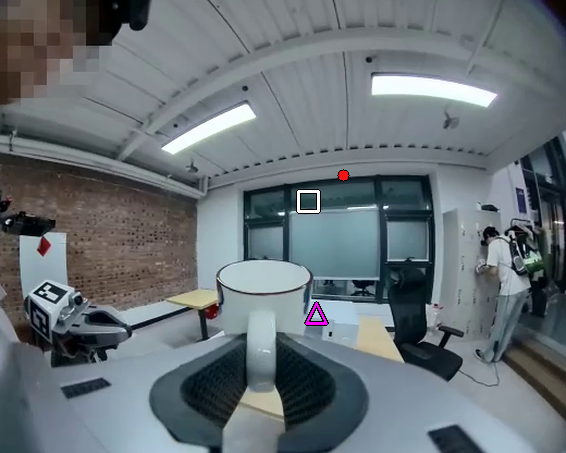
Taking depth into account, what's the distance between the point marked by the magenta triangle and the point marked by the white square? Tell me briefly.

Straight line: 2.82 meters.

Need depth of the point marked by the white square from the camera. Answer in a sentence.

The depth is 3.35 meters.

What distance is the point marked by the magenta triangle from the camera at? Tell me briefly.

0.70 meters or so.

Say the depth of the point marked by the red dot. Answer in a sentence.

It's roughly 3.08 meters from the lens.

